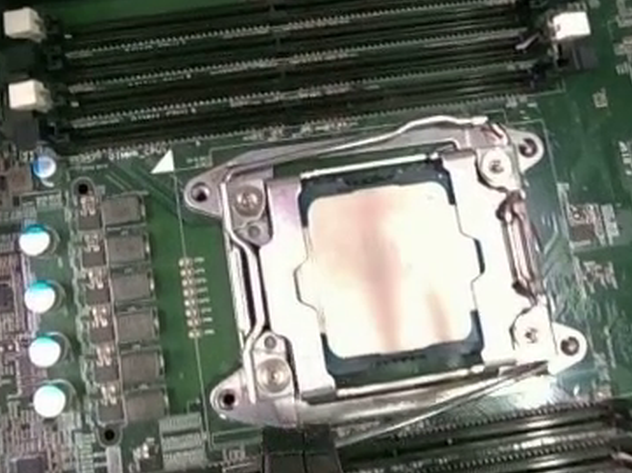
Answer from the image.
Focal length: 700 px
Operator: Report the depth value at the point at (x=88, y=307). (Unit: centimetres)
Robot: 18.4 centimeters.
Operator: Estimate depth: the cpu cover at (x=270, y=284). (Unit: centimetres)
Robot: 18.6 centimeters.
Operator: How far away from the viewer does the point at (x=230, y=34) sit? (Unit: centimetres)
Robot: 19.6 centimeters.
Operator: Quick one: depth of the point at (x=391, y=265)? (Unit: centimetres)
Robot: 18.7 centimeters.
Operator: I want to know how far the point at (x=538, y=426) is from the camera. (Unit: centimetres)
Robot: 19.3 centimeters.
